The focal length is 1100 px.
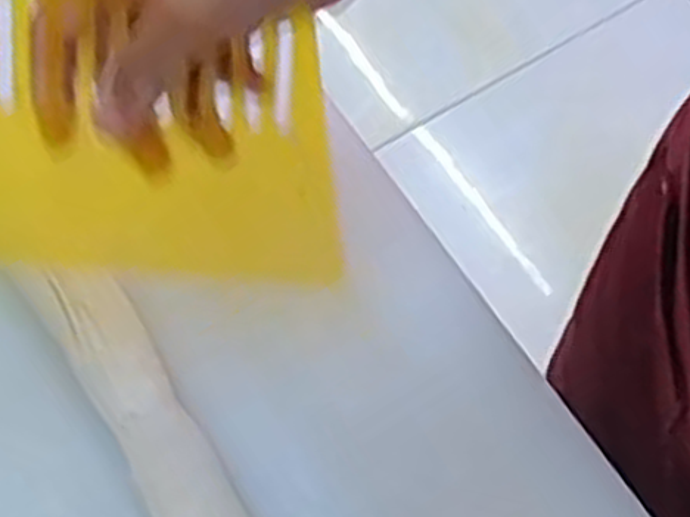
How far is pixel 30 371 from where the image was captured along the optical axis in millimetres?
474

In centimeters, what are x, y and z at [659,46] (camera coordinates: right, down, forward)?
(41.5, -27.6, 145.3)

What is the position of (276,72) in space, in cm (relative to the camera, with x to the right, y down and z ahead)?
(-2.4, -6.6, 40.8)

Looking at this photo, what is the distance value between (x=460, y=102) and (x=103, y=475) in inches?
42.95

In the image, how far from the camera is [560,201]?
1.456 meters

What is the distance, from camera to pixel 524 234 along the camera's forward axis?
1.450 m

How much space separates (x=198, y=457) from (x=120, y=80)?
149 mm

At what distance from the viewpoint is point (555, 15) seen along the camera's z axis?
4.850 feet

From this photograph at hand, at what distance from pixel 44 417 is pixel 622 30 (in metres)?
1.179

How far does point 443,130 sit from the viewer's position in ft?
4.808

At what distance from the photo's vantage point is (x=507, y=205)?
4.779ft

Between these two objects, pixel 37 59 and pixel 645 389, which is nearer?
pixel 37 59

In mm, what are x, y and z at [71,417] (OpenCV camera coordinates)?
(-113, 67, 466)

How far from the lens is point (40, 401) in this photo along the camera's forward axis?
469 millimetres

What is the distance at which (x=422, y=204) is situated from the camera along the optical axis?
1.427 metres

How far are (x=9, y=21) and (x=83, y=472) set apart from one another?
18.1 centimetres

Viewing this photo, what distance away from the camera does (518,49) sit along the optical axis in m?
1.482

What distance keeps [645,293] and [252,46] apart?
207mm

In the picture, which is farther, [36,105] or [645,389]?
[645,389]

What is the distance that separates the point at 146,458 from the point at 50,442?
5.2 centimetres
